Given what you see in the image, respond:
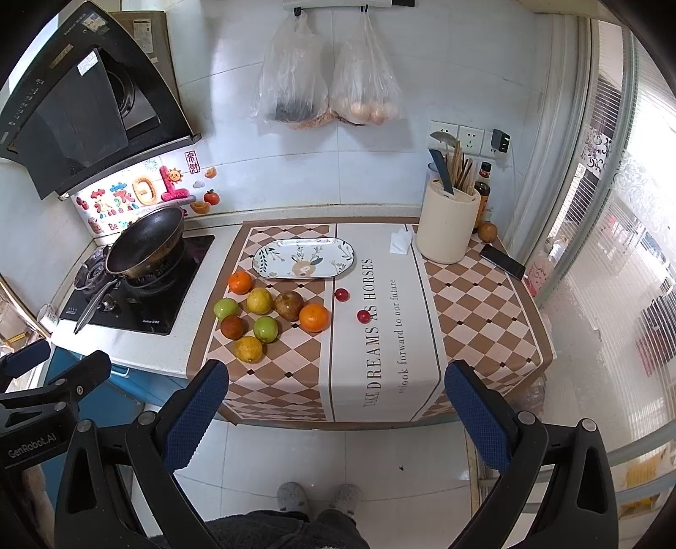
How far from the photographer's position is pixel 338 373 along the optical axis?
497 mm

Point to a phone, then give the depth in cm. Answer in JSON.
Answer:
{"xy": [502, 261], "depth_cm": 67.8}

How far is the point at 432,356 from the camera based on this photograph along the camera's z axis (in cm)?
51.0

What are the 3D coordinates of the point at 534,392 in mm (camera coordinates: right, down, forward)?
(841, 448, 799)

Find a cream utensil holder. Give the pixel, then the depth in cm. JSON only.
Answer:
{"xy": [447, 226], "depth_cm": 60.3}

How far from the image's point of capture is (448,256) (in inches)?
26.23

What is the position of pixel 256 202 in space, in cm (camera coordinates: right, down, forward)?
(-26.7, -28.3, 81.2)

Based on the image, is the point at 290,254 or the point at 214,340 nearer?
the point at 214,340

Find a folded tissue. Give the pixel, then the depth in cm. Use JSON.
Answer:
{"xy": [399, 242], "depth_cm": 72.9}

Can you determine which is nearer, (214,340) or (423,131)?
(214,340)

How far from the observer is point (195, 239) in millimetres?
820

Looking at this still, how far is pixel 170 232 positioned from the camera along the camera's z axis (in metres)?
0.712

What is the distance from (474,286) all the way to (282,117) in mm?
640

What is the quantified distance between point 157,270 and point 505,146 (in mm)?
1059

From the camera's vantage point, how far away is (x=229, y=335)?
536 millimetres

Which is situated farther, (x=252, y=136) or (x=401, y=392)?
(x=252, y=136)

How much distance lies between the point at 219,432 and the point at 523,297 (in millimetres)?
1416

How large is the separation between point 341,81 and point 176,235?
58.4 centimetres

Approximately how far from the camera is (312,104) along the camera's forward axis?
19.99 inches

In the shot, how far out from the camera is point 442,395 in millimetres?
533
